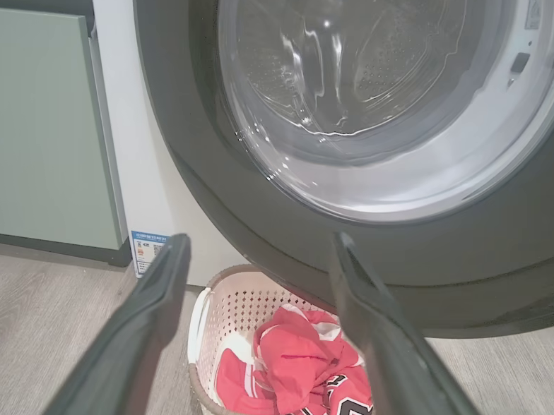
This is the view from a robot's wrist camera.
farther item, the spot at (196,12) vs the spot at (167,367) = spot at (167,367)
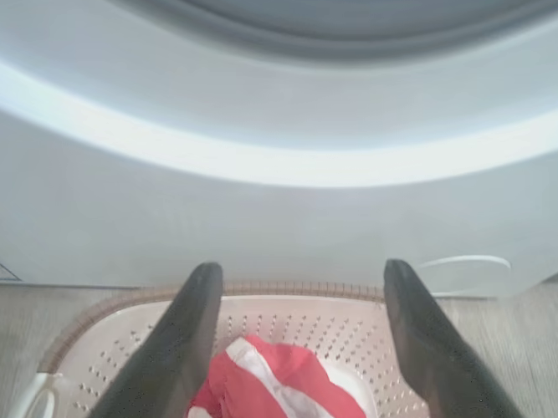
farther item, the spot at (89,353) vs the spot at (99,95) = spot at (89,353)
